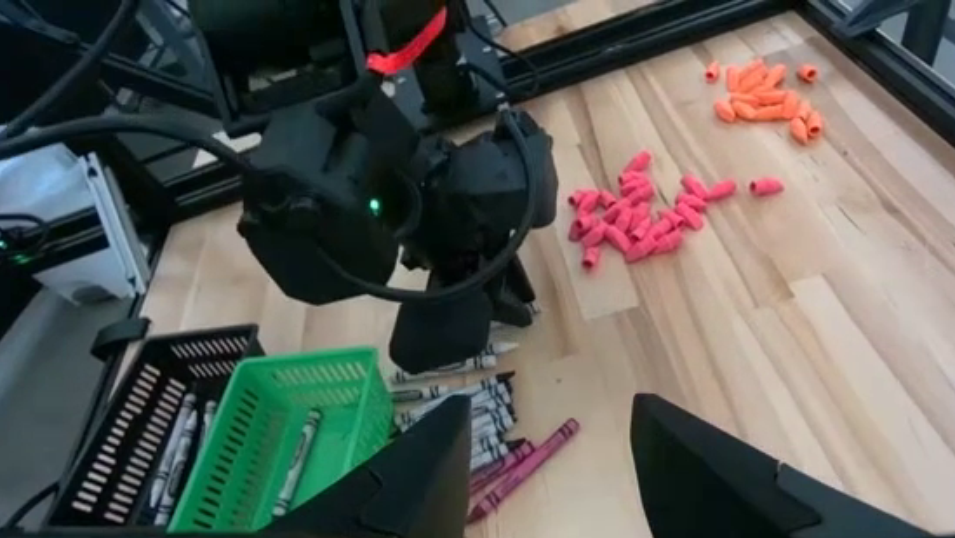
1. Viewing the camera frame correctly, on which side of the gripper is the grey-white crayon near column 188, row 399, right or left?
Left.
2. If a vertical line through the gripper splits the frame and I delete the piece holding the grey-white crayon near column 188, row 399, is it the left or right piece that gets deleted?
Left.
